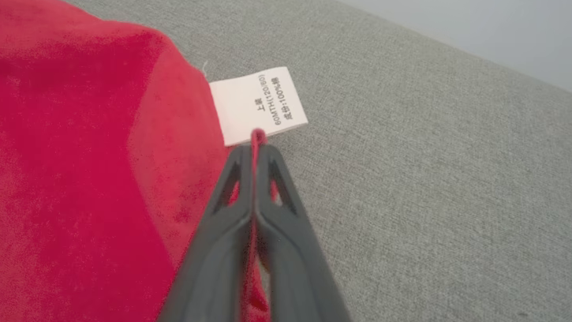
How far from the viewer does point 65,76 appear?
0.503 ft

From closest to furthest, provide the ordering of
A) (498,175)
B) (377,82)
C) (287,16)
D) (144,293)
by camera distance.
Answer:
(144,293) < (498,175) < (377,82) < (287,16)

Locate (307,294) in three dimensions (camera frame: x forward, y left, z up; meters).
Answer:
(0.065, -0.003, -0.021)

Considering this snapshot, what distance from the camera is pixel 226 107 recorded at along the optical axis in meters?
0.140

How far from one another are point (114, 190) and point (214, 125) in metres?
0.048

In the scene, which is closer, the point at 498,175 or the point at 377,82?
the point at 498,175

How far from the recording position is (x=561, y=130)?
260 mm

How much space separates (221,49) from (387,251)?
0.464 ft

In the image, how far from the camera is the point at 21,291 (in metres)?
0.124

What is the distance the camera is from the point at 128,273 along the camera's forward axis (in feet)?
0.435

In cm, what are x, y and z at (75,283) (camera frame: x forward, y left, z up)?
(12.9, 6.9, -4.0)

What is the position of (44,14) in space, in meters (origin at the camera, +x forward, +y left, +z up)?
(0.148, 0.099, 0.060)

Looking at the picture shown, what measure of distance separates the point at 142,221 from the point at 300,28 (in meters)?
0.175

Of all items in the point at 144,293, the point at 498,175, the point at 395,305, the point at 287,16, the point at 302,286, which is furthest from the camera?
the point at 287,16

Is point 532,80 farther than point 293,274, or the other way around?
point 532,80

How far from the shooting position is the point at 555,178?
0.226 metres

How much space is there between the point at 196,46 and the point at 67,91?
0.273 feet

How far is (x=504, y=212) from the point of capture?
200 mm

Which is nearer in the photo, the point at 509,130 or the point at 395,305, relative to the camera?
the point at 395,305

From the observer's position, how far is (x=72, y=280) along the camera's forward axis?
129mm

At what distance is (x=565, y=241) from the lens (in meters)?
0.199

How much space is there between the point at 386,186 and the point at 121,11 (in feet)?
0.599
